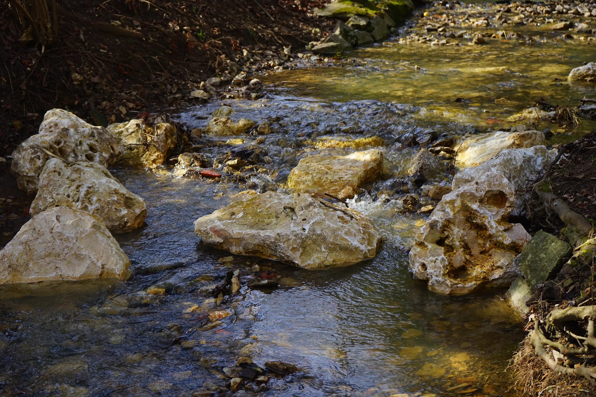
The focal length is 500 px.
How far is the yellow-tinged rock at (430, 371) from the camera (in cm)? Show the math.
Edges: (419, 369), (444, 373)
Actual size ~ 15.6 cm
Size in pixels = sqrt((444 - 419)**2 + (373 - 369)**2) = 25 px
Depth = focal length * actual size / size in pixels = 500 * 15.6 / 25 = 312.0 cm
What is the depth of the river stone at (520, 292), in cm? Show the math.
Edges: (507, 290), (529, 310)
Actual size ~ 21.6 cm
Size in pixels = sqrt((529 - 507)**2 + (310 - 290)**2) = 30 px
Depth = focal length * actual size / size in pixels = 500 * 21.6 / 30 = 360.0 cm
